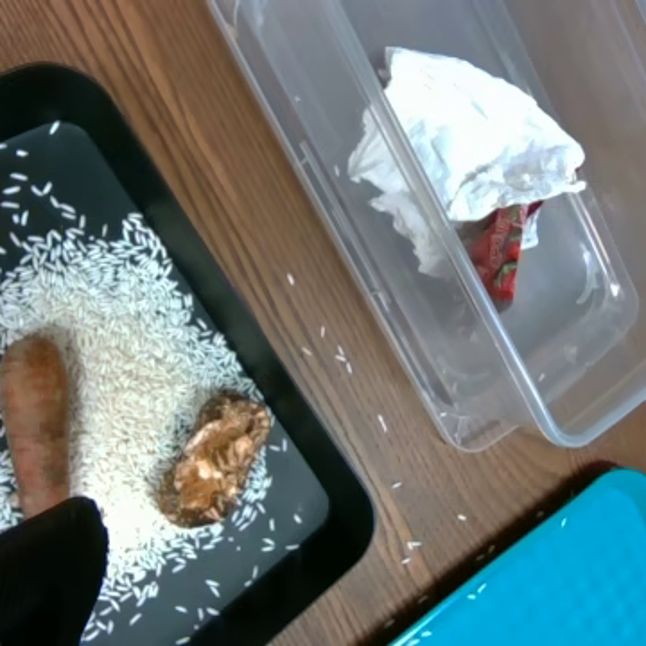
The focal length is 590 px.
Robot self-check: advance 5.9 cm in gripper direction; still short of the carrot at pixel <31, 374>?
Answer: yes
Is the carrot at pixel <31, 374> further left than the gripper is?
Answer: yes
